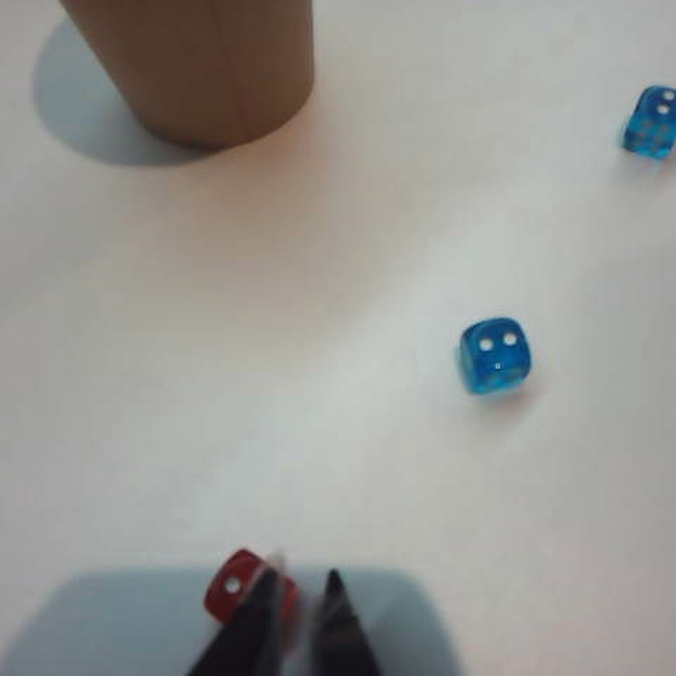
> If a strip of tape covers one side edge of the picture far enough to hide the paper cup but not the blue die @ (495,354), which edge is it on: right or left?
Left.
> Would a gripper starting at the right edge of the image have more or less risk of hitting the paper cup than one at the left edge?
Less.
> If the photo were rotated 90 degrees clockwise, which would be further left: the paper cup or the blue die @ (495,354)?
The blue die.
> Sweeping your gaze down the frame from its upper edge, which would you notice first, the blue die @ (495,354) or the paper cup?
The paper cup.
